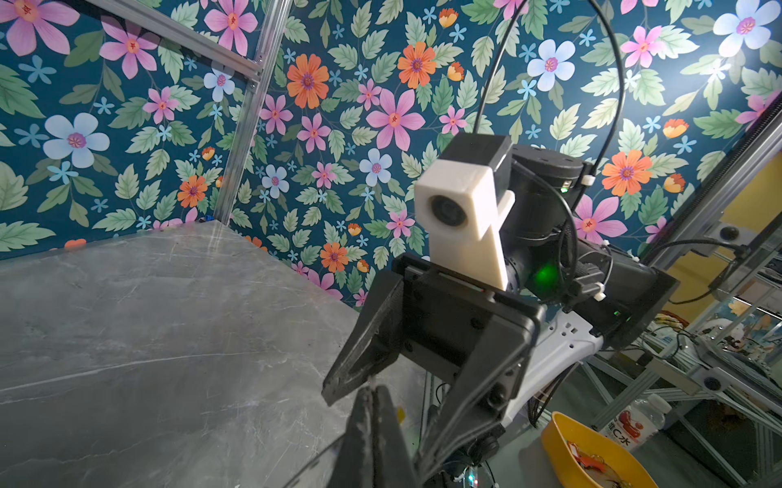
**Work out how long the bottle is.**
Approximately 15.1 cm

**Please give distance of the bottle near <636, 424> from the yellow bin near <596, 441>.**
Approximately 12.3 cm

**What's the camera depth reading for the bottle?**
Approximately 68.3 cm

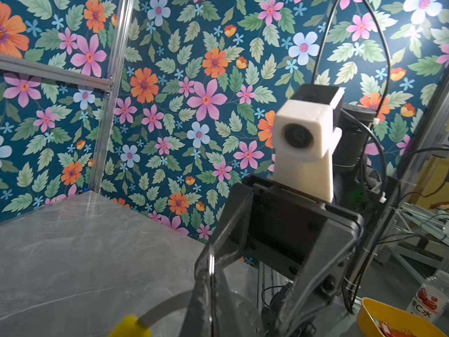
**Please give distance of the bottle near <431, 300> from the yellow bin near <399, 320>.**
Approximately 12.6 cm

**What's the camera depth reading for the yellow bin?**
Approximately 63.2 cm

